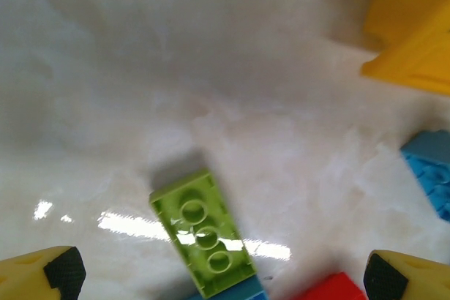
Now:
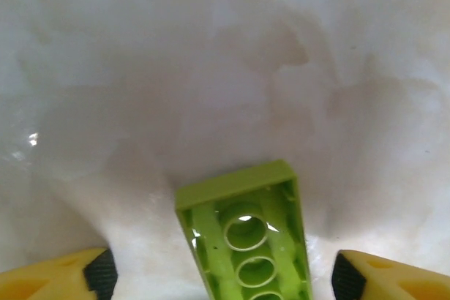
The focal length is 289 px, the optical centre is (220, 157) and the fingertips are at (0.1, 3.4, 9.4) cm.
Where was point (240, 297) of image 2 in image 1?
[204, 261]
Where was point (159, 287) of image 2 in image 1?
[152, 266]
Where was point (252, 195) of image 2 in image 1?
[191, 188]
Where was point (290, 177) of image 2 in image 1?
[208, 174]
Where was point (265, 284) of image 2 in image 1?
[215, 246]
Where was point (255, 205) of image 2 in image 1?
[194, 194]
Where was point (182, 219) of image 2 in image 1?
[155, 209]
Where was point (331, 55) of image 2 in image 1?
[220, 107]
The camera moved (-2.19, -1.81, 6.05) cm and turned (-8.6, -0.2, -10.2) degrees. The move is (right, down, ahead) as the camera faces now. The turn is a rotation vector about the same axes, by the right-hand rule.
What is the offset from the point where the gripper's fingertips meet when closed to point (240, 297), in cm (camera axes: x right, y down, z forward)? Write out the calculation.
In image 1: (204, 261)
Lens distortion: small
Corrected for the turn = (204, 261) rotated by (8.6, 0.2, 10.2) degrees = (192, 210)
Shift in y = 210 - 297 = -87 px
Pixels from centre = 210 - 157 = 53 px
Depth = (focal length * move down - pixels from centre * move ahead) / shift = (289 * (-1.81) - 53 * 6.05) / (-87) = (-523.09 - 320.65) / (-87) = -843.74 / (-87) = 9.7 cm
Right of the camera = (x - centre x) * depth / focal length = (240 - 220) * 9.7 / 289 = 0.7 cm
Down from the camera = (y - centre y) * depth / focal length = (297 - 157) * 9.7 / 289 = 4.7 cm
Offset = (right, down, depth) - fingertips = (0.7, 4.7, 9.7) - (0.1, 3.4, 9.4) = (0.6, 1.3, 0.3) cm
Would closing now pinch that exact spot? maybe
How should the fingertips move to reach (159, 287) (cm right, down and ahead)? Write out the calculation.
In image 1: (152, 266)
Lens distortion: small
Corrected for the turn = (152, 266) rotated by (8.6, 0.2, 10.2) degrees = (142, 206)
Shift in y = 206 - 287 = -81 px
Pixels from centre = 206 - 157 = 49 px
Depth = (focal length * move down - pixels from centre * move ahead) / shift = (289 * (-1.81) - 49 * 6.05) / (-81) = (-523.09 - 296.45) / (-81) = -819.54 / (-81) = 10.1 cm
Right of the camera = (x - centre x) * depth / focal length = (159 - 220) * 10.1 / 289 = -2.1 cm
Down from the camera = (y - centre y) * depth / focal length = (287 - 157) * 10.1 / 289 = 4.5 cm
Offset = (right, down, depth) - fingertips = (-2.1, 4.5, 10.1) - (0.1, 3.4, 9.4) = (-2.2, 1.1, 0.7) cm
Would closing now pinch that exact spot? maybe
